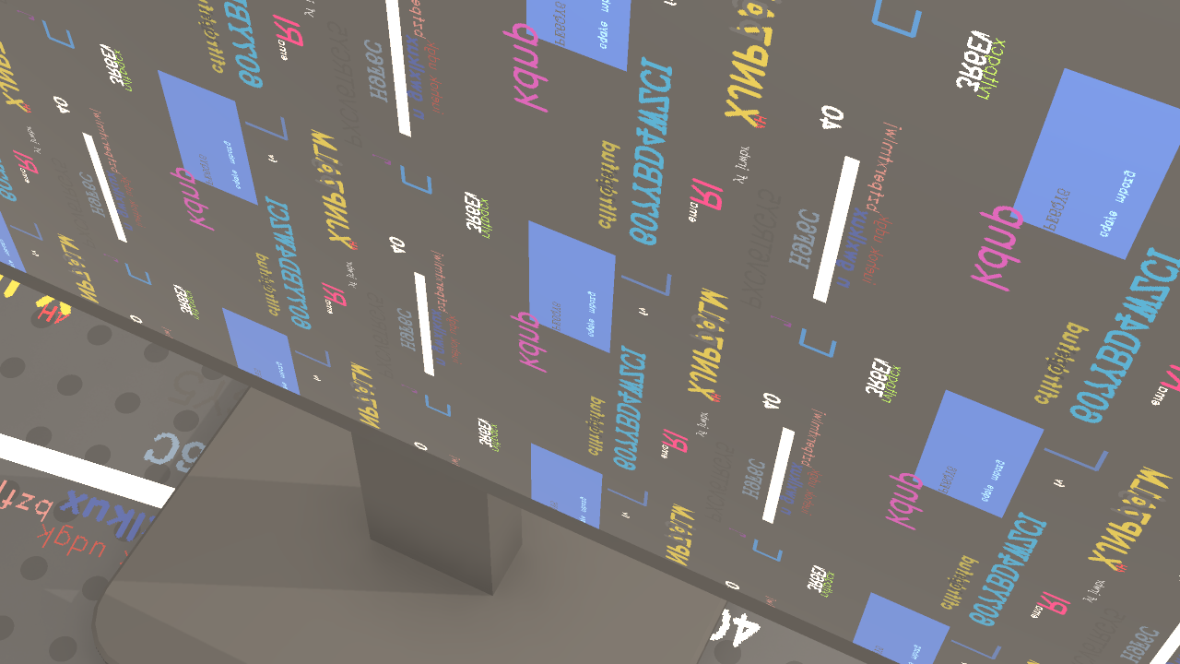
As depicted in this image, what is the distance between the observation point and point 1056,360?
386mm

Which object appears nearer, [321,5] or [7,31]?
[321,5]

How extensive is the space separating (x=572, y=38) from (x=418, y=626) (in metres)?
0.341

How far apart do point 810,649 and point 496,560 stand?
0.423ft

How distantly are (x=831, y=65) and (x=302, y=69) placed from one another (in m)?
0.150

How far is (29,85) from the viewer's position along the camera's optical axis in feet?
1.653

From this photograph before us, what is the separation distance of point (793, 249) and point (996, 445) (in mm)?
74

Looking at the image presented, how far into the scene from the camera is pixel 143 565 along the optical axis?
673 millimetres

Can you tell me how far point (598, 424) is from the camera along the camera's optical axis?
0.505 m

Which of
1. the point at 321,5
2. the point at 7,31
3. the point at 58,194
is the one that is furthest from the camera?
the point at 58,194

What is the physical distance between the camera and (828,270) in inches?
15.70

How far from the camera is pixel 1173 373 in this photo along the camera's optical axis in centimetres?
37.2

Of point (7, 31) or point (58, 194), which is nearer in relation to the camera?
point (7, 31)

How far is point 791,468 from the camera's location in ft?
1.555

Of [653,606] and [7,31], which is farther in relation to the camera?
[653,606]

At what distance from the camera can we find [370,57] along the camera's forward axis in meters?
0.416

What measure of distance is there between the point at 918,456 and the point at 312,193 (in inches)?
7.10

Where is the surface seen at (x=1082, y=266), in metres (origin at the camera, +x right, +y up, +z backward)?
(0.103, 0.014, -0.359)

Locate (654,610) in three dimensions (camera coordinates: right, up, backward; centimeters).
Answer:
(2.5, -10.8, -66.7)

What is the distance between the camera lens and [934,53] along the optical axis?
1.088 feet

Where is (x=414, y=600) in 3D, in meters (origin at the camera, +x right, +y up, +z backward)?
(-0.068, -0.105, -0.667)

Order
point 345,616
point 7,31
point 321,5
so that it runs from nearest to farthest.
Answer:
point 321,5, point 7,31, point 345,616

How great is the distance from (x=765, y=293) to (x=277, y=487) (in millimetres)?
332
